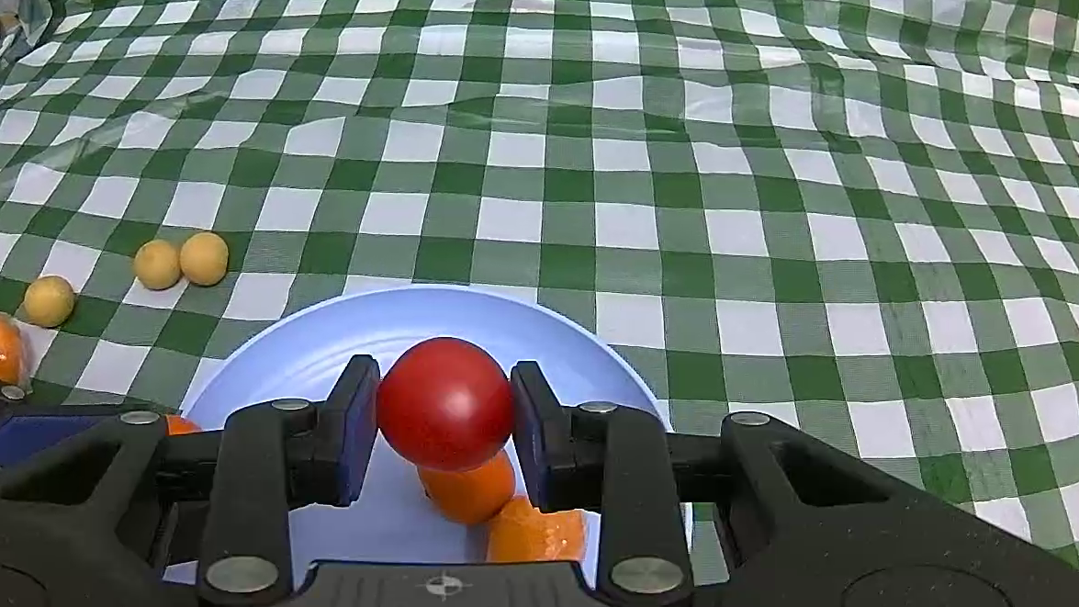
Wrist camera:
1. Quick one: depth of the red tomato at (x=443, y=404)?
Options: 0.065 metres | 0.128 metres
0.128 metres
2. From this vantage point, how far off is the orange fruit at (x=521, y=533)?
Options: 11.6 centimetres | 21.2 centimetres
21.2 centimetres
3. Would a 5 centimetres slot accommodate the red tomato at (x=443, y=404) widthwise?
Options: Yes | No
Yes
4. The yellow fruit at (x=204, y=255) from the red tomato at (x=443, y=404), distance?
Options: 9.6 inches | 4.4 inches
9.6 inches
